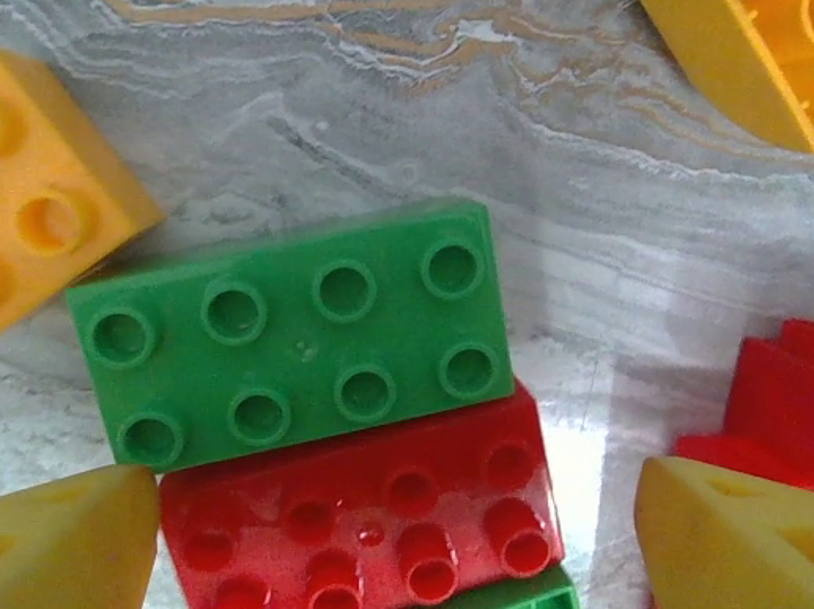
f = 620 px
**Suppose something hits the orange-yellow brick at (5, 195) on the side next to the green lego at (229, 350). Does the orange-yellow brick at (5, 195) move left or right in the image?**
Left

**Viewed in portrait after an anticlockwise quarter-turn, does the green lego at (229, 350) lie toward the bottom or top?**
Bottom

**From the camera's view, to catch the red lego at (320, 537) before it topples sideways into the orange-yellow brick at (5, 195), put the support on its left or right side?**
Left

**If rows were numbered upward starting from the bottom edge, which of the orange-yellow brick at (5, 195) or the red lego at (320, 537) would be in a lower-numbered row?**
The red lego

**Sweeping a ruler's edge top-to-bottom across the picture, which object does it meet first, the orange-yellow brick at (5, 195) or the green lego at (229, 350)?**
The orange-yellow brick

